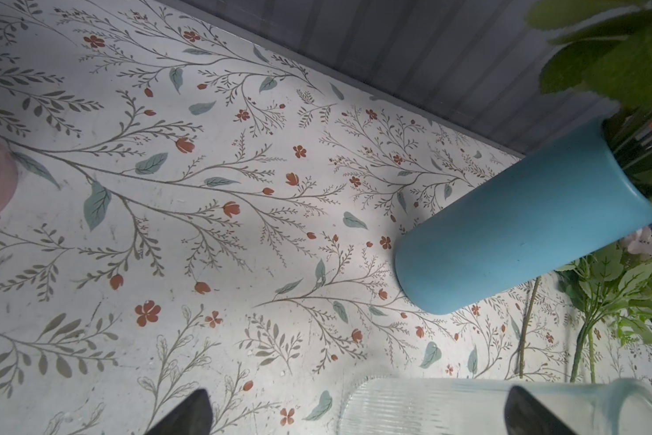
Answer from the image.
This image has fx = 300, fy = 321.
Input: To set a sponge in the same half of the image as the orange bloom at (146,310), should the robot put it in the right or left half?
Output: left
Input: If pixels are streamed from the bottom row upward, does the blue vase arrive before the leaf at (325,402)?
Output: no
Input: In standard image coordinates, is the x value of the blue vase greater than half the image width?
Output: yes
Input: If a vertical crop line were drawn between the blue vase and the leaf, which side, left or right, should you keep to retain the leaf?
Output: left
